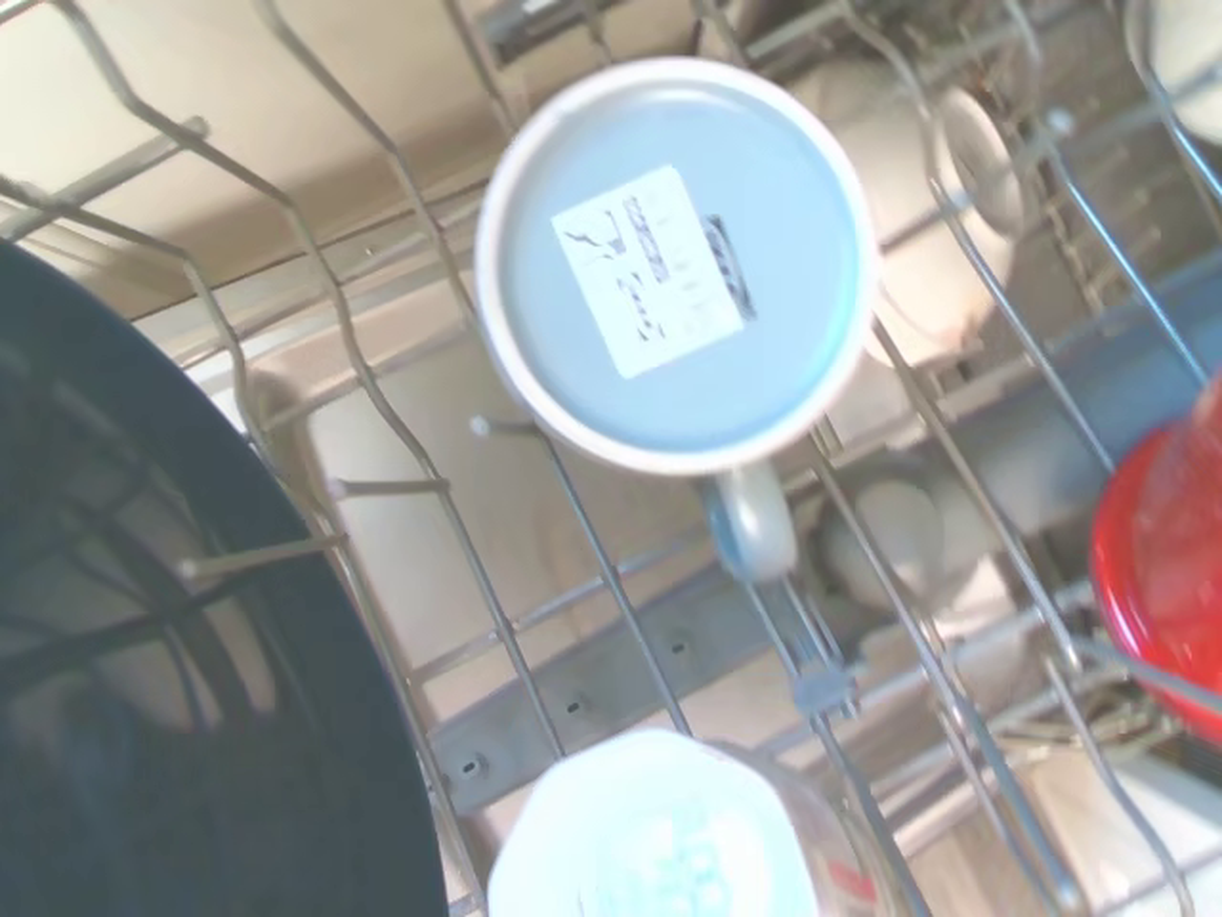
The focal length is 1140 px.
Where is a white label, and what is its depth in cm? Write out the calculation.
Location: (634, 243)
Edge pixels: (612, 191), (685, 353)
Size in the image = √((685 − 612)² + (353 − 191)²) = 178 px
Real size ≈ 3.3 cm
Distance = focal length × real size / size in the image = 1140 × 3.3 / 178 = 21.1 cm
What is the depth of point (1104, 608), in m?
0.27
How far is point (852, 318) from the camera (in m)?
0.21
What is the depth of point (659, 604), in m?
0.34
